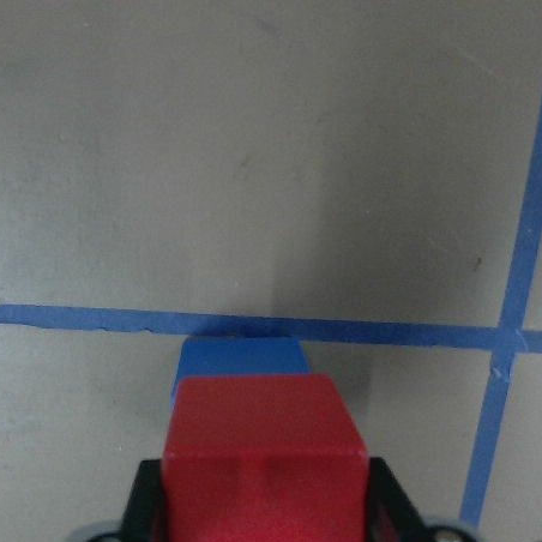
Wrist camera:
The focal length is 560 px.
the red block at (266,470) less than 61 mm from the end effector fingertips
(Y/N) Y
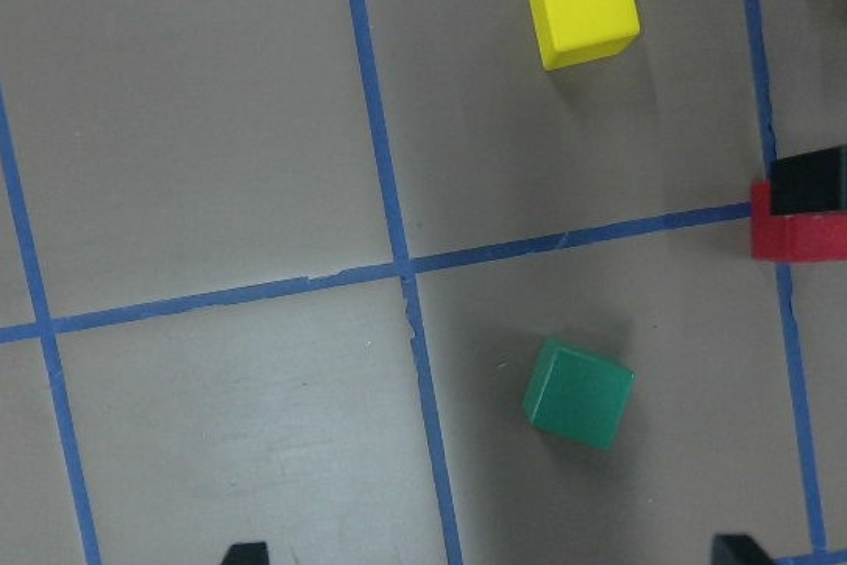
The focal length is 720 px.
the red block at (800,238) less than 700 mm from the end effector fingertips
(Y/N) Y
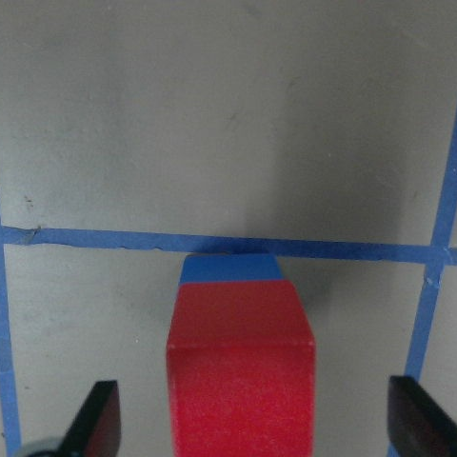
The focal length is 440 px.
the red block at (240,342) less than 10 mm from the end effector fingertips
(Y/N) N
